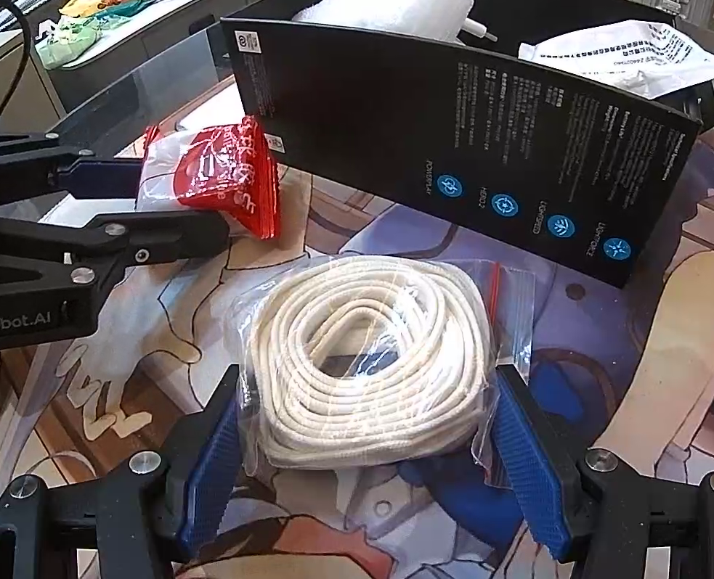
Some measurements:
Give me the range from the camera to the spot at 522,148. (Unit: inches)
4.9
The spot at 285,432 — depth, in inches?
4.2
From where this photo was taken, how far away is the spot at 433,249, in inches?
6.4
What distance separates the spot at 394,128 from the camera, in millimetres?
148
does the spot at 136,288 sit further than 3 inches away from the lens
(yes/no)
Yes
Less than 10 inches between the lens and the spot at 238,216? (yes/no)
Yes
